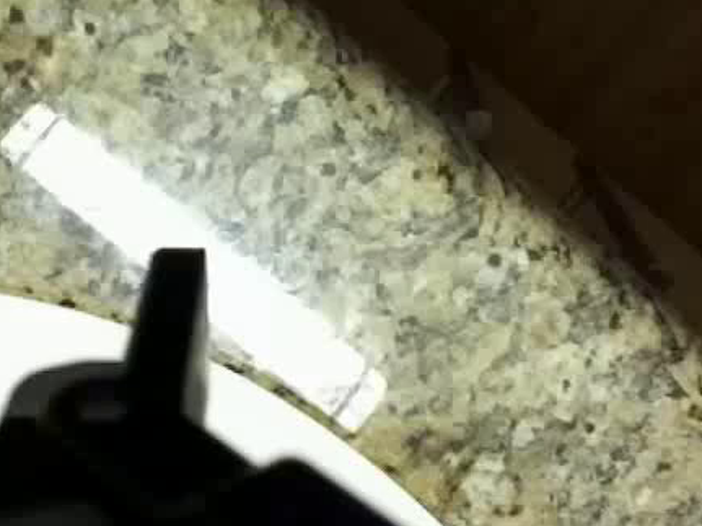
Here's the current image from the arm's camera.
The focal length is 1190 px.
- Where along the depth axis is point (644, 158), counting from the camera? Measure in meters. A rough figure will do. Just the number.
= 1.26
- If I drew a straight line from point (481, 487) to point (569, 487), how long would it be? Measure in meters. A rough figure will do. Just the number.
= 0.03
- Give me the depth of point (364, 386). Measure in meters. A rough figure will do. Just the number.
= 0.38
- How far is point (311, 430) from where the picture was taken? Measure in meters. A rough figure will do. Just the number.
= 0.39
